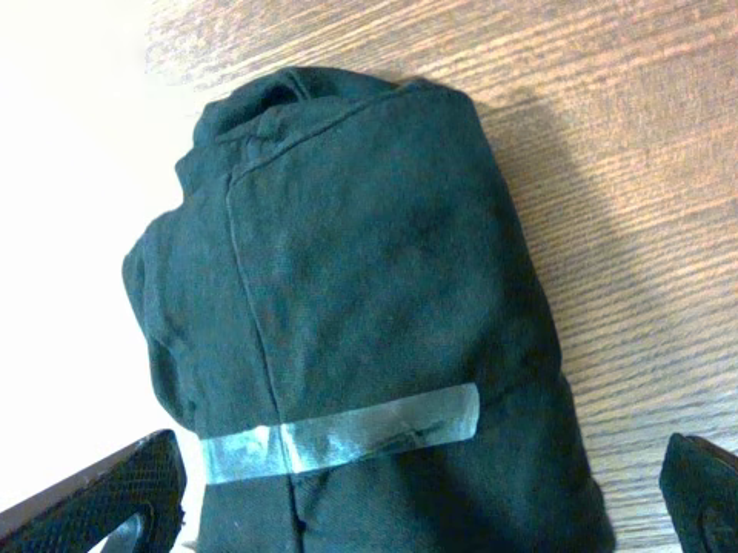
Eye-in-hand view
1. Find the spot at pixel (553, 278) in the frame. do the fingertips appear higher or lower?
The fingertips are lower in the frame.
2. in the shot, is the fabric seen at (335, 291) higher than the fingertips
Yes.
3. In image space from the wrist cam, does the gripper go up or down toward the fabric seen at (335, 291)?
Shift up.
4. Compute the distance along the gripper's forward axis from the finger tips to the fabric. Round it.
2 inches more.
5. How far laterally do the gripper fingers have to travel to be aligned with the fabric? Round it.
Estimate: 1 inch to the left.
